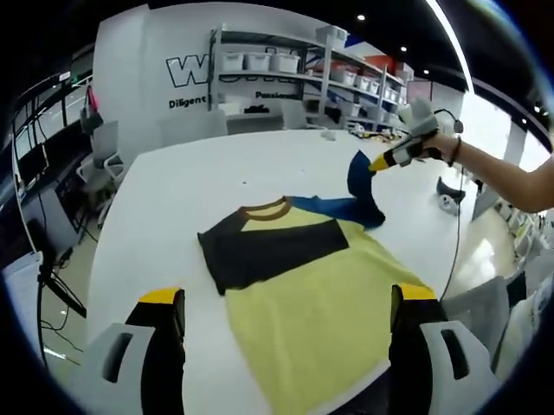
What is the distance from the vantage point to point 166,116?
191.9cm

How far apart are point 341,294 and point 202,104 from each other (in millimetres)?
2710

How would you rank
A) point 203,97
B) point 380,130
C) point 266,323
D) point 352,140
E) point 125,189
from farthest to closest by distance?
point 380,130 → point 203,97 → point 352,140 → point 125,189 → point 266,323

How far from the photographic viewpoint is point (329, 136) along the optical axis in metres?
1.072

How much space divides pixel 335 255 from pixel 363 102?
169.74 inches

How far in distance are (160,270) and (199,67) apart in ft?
8.727

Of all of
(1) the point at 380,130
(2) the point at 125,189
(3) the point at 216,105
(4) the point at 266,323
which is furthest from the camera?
(1) the point at 380,130

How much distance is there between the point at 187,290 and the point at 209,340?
9.8 cm

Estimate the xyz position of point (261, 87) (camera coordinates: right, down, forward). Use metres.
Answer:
(-0.301, -1.848, 2.393)

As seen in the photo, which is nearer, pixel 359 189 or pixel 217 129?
pixel 359 189

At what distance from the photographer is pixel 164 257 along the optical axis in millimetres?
313

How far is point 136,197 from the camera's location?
18.27 inches

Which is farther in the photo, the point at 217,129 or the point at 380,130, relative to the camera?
the point at 380,130

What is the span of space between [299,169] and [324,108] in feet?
7.324

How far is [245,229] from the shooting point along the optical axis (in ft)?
1.289

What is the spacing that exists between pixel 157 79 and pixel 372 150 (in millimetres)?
2616

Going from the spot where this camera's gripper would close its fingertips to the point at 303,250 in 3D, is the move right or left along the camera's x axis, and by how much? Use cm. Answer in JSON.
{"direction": "right", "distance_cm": 4.6}

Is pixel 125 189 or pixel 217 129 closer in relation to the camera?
pixel 125 189

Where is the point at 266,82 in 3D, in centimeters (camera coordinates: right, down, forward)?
(-23.5, -193.9, 237.0)

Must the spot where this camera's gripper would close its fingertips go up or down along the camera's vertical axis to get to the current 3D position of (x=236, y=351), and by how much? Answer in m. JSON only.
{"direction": "down", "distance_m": 0.155}

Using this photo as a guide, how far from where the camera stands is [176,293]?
3.36 inches

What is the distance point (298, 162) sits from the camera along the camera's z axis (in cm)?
71.7

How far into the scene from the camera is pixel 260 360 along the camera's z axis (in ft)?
0.616

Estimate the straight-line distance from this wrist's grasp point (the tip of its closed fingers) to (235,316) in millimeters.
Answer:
179

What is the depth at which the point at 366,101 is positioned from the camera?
11.144 feet

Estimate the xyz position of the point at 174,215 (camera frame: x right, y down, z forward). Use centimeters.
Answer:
(-27.4, 2.1, 41.4)

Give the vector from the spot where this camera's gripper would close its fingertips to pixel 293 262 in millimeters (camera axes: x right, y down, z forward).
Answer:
(26, 53, 210)
